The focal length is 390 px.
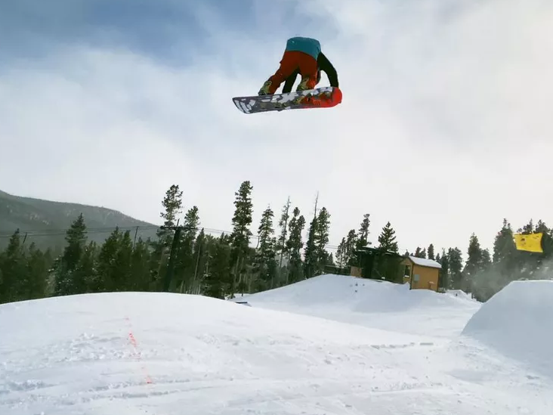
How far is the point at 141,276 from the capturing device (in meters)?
42.9

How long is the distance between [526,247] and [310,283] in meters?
17.1

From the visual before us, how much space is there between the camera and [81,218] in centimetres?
5198

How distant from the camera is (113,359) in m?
6.17

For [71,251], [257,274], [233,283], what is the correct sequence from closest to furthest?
[233,283], [71,251], [257,274]

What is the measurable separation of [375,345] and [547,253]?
195 feet

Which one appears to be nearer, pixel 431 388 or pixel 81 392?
pixel 81 392

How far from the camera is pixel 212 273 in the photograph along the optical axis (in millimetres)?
39083

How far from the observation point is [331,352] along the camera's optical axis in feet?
25.6

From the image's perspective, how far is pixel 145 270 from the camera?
4370cm

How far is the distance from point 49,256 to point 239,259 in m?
44.8

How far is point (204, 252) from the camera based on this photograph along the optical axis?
57.2m

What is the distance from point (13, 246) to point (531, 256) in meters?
72.4

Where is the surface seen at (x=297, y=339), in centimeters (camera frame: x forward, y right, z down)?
(820, 44, 279)

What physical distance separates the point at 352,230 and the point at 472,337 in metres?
61.2

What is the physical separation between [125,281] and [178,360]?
3580cm

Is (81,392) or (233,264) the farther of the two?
(233,264)

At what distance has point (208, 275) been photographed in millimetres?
38742

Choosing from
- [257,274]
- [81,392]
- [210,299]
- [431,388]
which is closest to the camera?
[81,392]

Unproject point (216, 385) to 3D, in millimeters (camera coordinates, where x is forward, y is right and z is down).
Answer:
(5581, -860, 2545)

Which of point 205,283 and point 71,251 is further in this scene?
point 71,251

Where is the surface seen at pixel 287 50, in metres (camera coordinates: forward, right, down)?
(6.73, 0.19, -2.73)

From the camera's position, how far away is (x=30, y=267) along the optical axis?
48920mm
